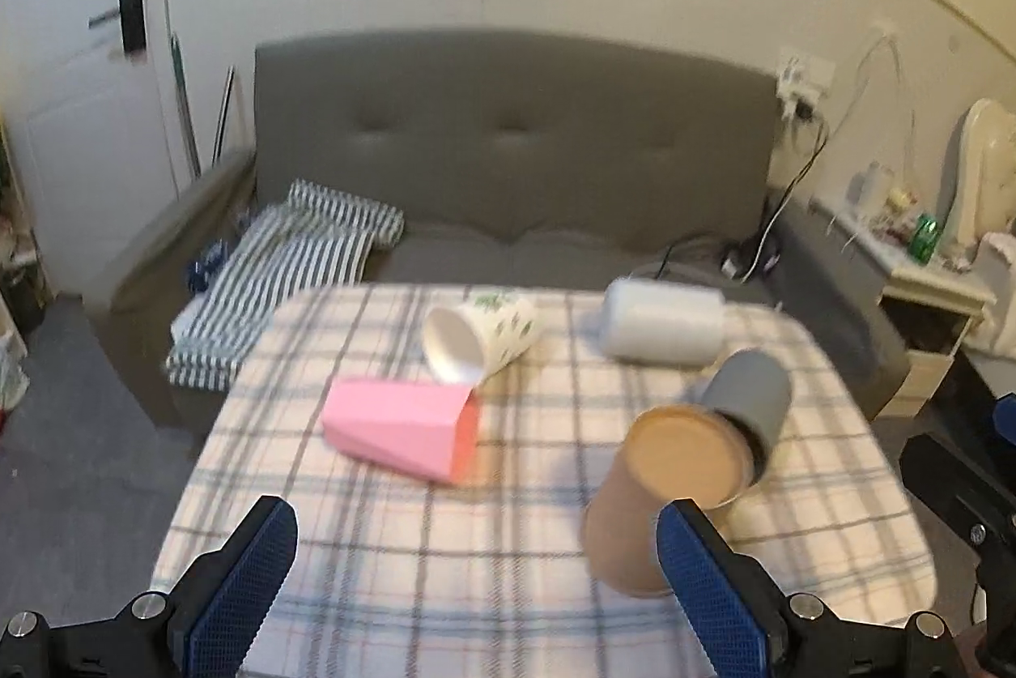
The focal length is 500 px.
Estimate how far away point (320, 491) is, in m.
0.322
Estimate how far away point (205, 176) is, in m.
0.957
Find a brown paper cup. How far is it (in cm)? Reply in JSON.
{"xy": [680, 450], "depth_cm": 25.5}
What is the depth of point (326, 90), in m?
0.905
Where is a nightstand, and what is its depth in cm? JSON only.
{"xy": [891, 283], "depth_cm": 78.5}
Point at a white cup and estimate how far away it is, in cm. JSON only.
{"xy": [473, 337], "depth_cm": 36.9}
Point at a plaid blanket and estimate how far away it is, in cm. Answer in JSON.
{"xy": [460, 604], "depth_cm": 26.5}
